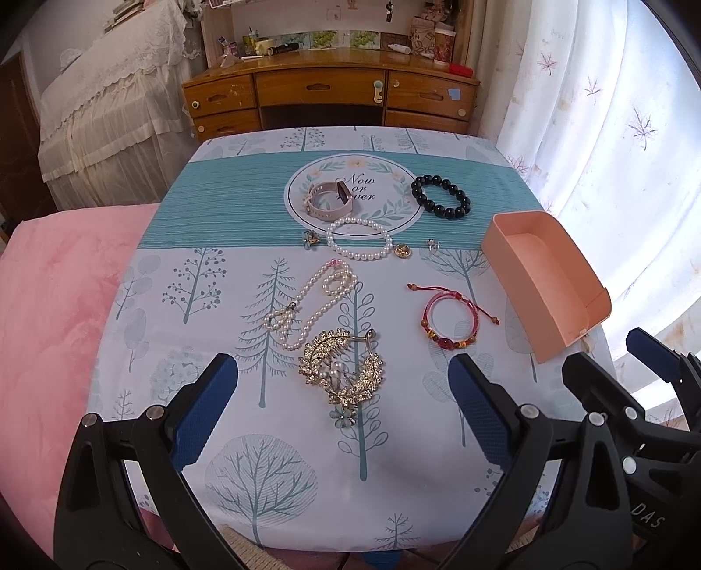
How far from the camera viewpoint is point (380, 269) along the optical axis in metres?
0.294

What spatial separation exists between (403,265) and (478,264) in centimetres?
9.7

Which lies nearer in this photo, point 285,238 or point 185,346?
point 185,346

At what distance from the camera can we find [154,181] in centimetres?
106.3

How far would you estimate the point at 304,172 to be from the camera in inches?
15.98

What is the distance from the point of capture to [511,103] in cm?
53.0

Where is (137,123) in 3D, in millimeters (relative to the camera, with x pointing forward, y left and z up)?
(793, 920, 681)

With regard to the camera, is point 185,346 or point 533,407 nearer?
point 533,407

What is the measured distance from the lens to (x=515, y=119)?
545 mm

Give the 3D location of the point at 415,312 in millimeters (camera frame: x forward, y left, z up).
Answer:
(263, -73, -37)

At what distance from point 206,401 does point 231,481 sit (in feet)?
0.544

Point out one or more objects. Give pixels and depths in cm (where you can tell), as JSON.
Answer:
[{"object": "long pearl necklace", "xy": [313, 307]}, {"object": "empty pink tray", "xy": [548, 281], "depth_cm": 27.8}, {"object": "gold leaf brooch", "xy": [342, 373], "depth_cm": 22.8}, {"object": "pink bedspread", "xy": [48, 307]}, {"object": "red cord bracelet", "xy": [449, 318]}, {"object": "wooden desk", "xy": [329, 92], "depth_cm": 83.6}]

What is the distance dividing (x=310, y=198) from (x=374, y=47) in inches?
51.49

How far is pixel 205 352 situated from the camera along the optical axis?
236mm

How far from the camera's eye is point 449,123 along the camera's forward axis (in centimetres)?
87.4

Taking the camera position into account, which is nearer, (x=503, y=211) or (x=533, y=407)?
(x=533, y=407)

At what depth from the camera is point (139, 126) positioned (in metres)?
0.804

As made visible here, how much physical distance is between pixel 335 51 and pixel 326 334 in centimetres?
132.1
